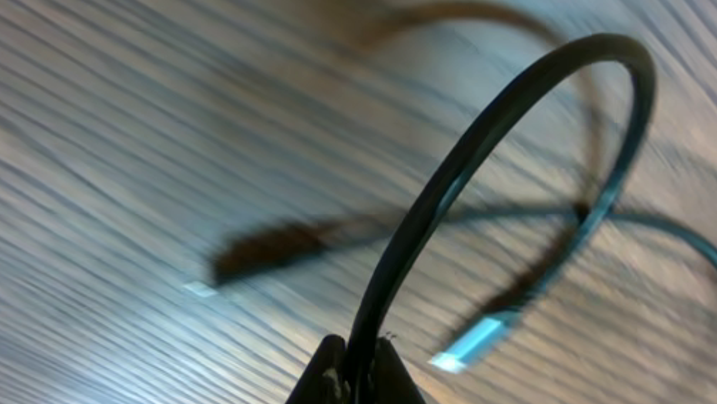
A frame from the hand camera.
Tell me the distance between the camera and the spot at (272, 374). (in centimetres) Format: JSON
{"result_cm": 16.4}
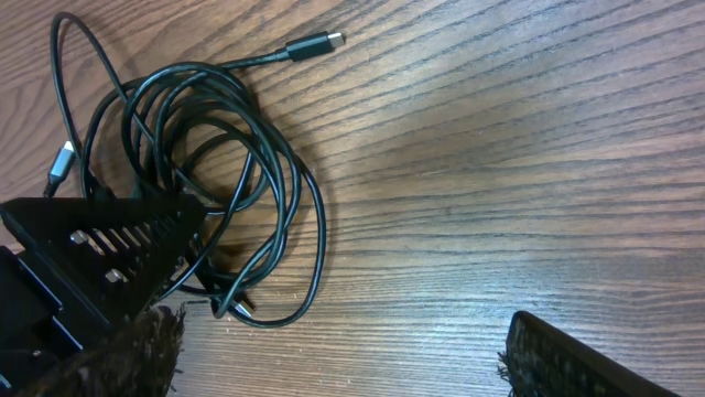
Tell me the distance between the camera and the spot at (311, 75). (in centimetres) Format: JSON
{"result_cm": 19.6}
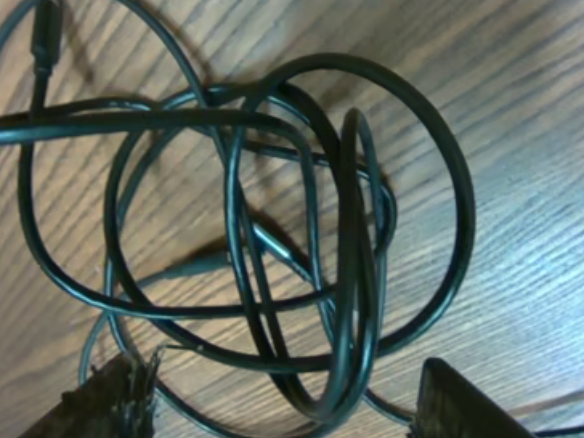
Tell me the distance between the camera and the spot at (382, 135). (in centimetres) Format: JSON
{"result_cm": 20.1}
